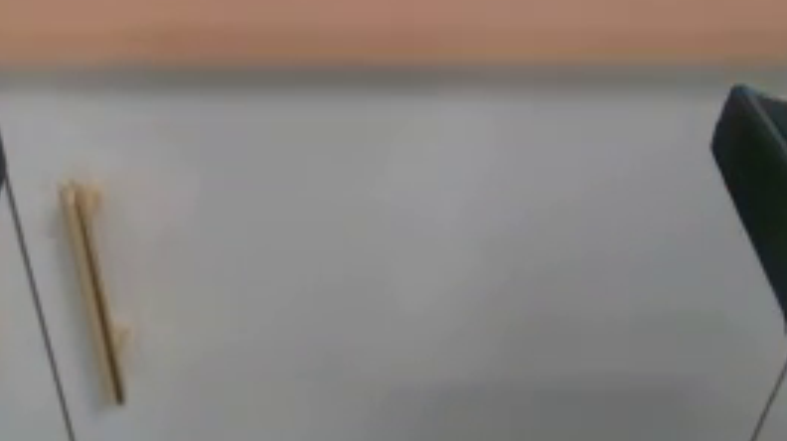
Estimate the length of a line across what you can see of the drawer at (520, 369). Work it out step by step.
Physical span ≈ 39.0 cm
Endpoints: (61, 369), (776, 369)
Apparent span = 776 - 61 = 715 px
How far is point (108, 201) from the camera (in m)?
0.430
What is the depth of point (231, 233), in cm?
44.4
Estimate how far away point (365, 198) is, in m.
0.430
